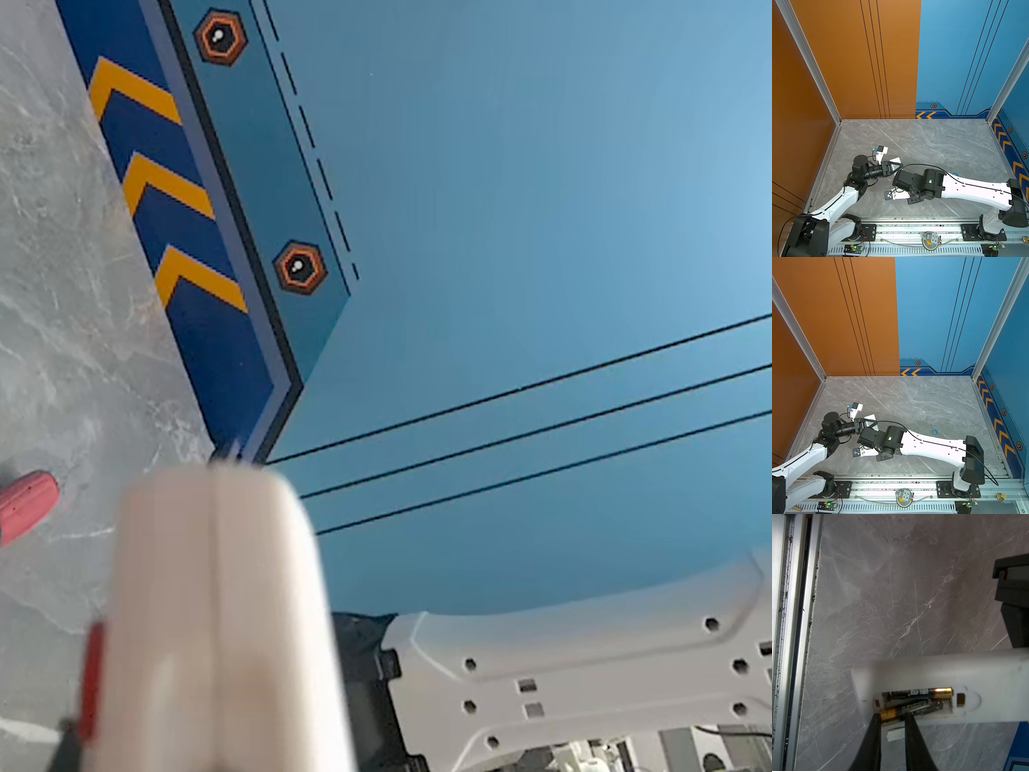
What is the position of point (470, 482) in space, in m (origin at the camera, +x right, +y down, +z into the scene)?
(0.064, 0.073, 0.856)

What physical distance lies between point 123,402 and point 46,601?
179mm

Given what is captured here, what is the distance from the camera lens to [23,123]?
1.807ft

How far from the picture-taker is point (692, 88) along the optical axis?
0.750 m

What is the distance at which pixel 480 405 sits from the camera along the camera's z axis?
83.3 centimetres

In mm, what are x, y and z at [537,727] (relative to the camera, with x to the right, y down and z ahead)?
(64, 147, 487)

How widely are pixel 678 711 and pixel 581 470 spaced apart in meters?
0.380

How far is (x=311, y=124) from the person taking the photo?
76.0cm

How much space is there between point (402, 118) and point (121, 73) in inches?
9.59

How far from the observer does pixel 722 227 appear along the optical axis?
78.4 centimetres

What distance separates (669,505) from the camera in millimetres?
857

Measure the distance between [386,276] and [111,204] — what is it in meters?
0.247

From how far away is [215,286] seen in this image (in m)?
0.803

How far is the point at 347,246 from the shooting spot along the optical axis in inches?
31.16

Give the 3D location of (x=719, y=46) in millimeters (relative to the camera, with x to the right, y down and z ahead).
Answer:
(246, -247, 741)

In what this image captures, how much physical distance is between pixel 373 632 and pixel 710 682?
6.00 inches

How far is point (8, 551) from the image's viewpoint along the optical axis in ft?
1.405

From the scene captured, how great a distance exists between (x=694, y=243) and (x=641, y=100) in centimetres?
11.5
